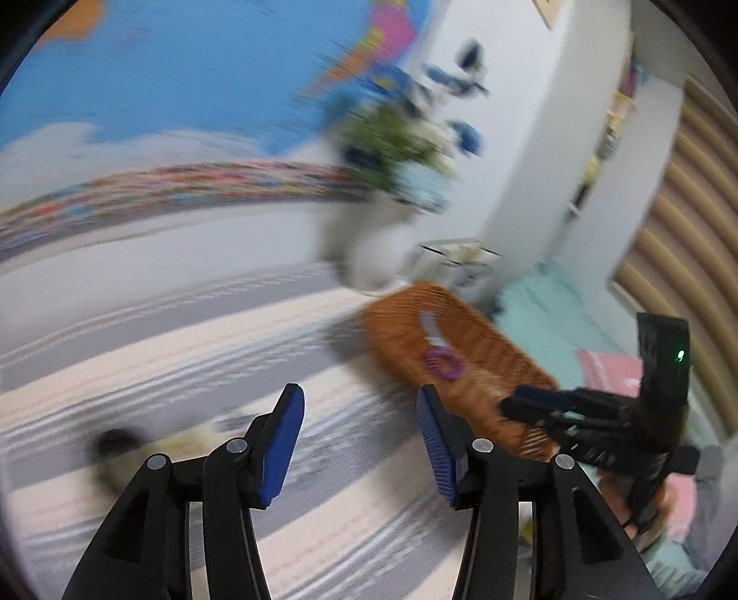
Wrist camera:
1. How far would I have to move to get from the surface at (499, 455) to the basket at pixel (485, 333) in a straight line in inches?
14.2
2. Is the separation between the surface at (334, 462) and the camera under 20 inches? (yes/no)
Yes
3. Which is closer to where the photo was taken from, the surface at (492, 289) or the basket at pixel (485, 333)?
basket at pixel (485, 333)
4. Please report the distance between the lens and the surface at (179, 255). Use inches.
12.0
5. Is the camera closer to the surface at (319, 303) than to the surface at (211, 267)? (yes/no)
No
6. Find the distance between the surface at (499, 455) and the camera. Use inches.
2.7
